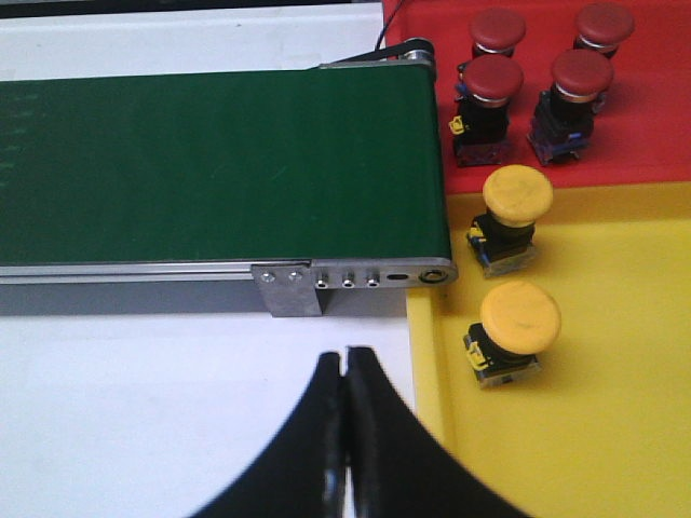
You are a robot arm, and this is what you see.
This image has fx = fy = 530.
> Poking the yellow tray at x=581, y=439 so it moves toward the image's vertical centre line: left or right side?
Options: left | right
right
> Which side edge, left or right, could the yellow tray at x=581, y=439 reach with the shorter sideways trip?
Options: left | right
right
